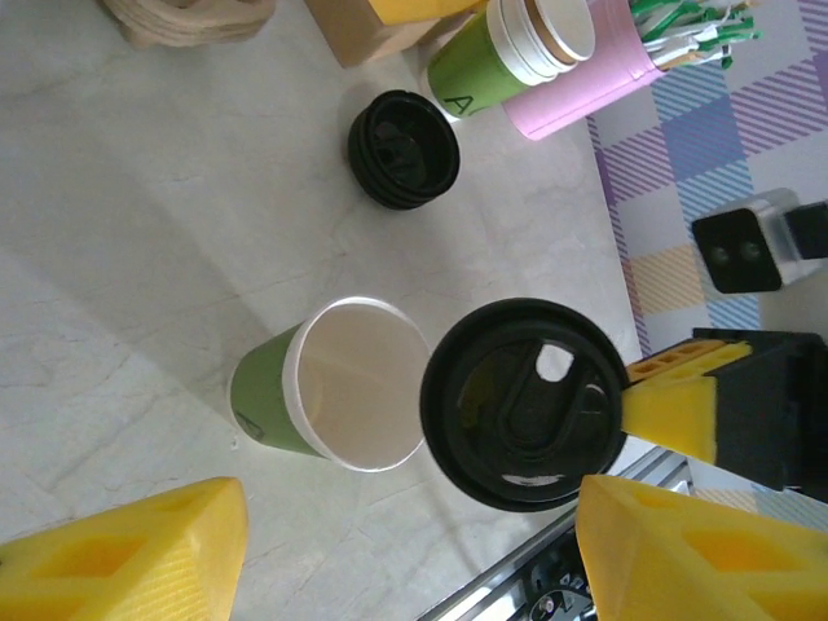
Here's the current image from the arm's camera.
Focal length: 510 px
Q1. How does the cup compare with the black lid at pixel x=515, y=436 in distance from the camera? Answer closer or farther. Return JSON.
A1. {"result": "farther"}

Q2. gripper too close to the cup. which way should it move sideways, left or right? Return JSON.
A2. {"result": "right"}

Q3. what side of the black lid is the gripper on, horizontally speaking, in this image? Return JSON.
A3. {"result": "left"}

